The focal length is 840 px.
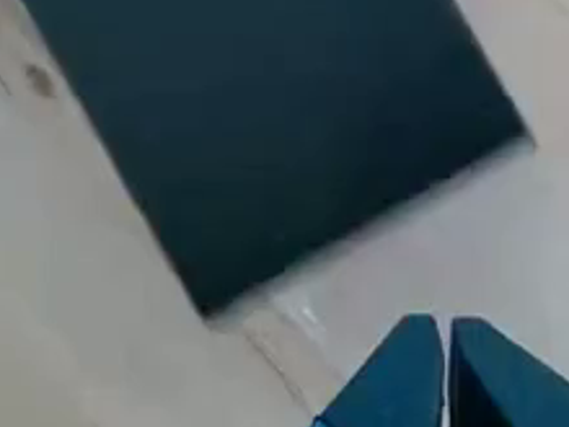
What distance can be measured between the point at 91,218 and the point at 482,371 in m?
0.105

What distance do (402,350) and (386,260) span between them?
6.9 cm

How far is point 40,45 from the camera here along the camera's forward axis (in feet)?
0.560

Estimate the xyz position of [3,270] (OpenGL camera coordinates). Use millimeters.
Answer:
(-56, -11, -174)

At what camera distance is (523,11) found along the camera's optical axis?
0.152 metres

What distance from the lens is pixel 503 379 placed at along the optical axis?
0.081 meters

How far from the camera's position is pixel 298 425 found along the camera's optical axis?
0.535ft

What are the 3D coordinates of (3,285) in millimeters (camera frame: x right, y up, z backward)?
(-56, -15, -174)

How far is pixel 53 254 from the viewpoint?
0.564 feet

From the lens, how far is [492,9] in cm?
15.3

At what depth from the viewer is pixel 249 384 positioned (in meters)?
0.165

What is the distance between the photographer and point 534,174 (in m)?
0.152

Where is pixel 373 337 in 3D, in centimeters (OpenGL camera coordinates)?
(1.7, -2.4, -16.0)

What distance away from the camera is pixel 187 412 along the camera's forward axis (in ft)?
0.550
